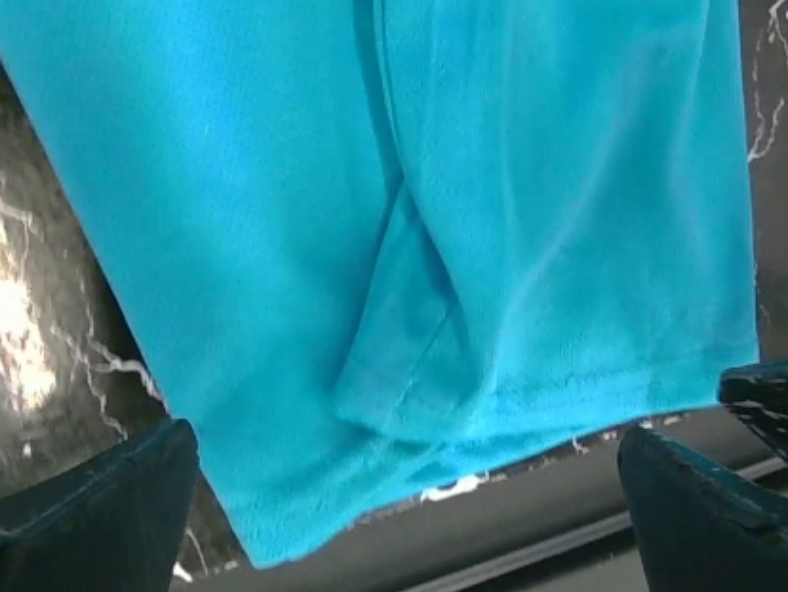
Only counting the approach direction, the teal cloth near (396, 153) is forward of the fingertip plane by nine centimetres.
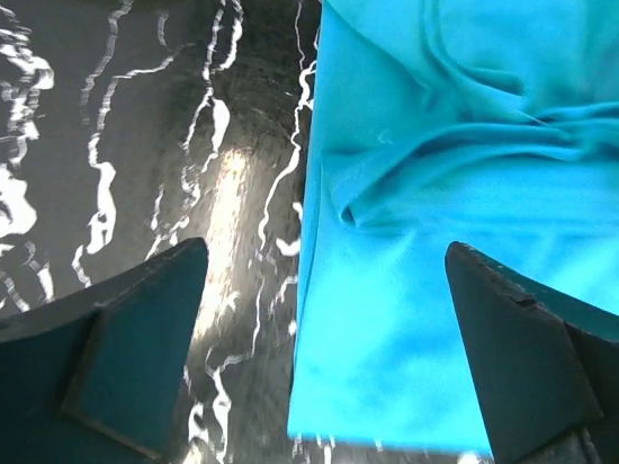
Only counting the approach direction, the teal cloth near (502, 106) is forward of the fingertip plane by eight centimetres.
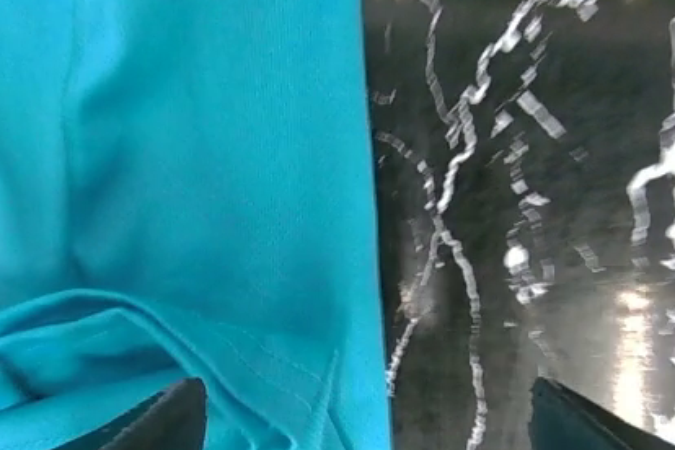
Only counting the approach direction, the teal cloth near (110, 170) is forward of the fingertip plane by seven centimetres.
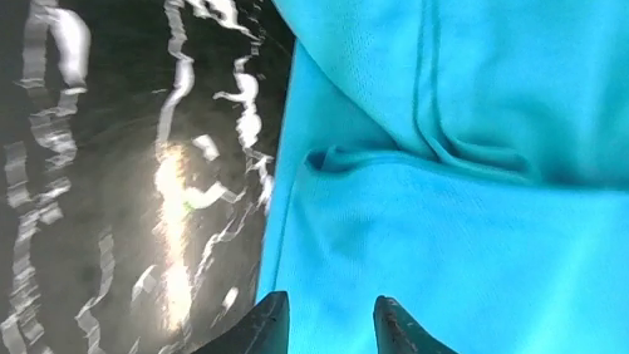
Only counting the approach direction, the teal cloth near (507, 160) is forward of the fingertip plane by seven centimetres.
